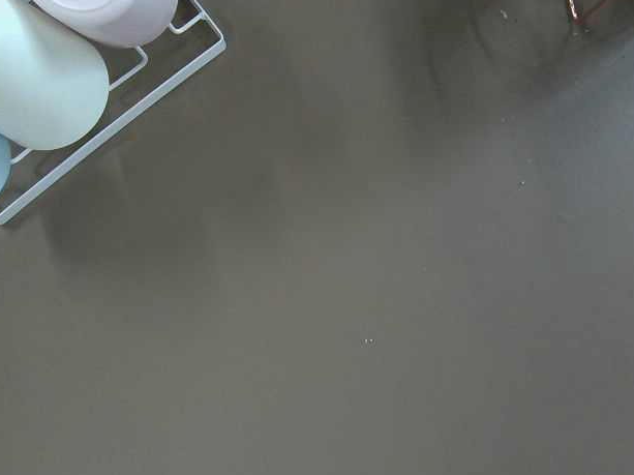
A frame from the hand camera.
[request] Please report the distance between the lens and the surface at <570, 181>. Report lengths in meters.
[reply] 0.382
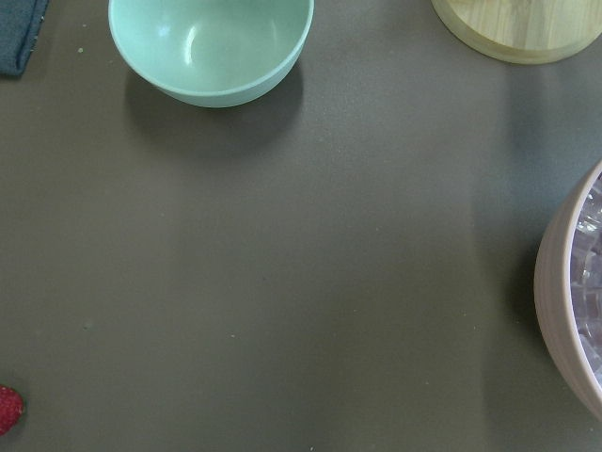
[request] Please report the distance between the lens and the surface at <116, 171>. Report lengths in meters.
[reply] 0.323
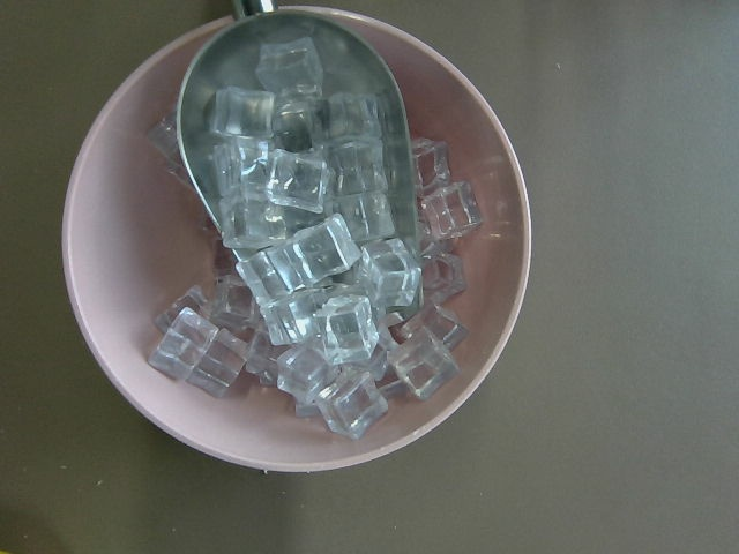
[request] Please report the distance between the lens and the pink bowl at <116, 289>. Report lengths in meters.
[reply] 0.249
